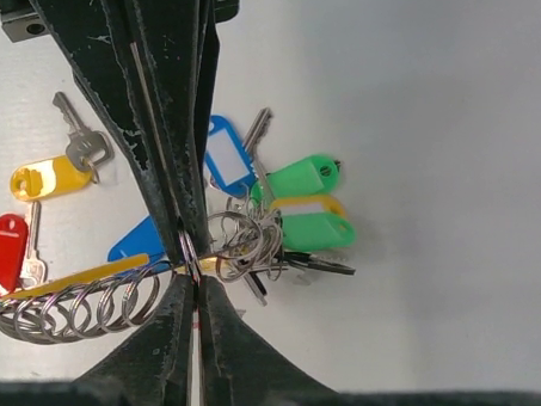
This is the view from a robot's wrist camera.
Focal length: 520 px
Which side of centre would the red-tagged key at (8, 234) appear on in a copy of this photo wrongly mirrored left-to-right once, left or right? right
If the image were flipped vertically, which would be further left, the blue tag at (227, 159) or the red-tagged key at (8, 234)? the red-tagged key
If something is placed just right of the blue tag at (227, 159) in the picture, is it on the side of the blue tag at (227, 159) that faces the yellow-tagged key at (43, 179)? no
To find the yellow-tagged key at (43, 179) in a copy of this photo rotated 180 degrees, should you look on the left or right? right
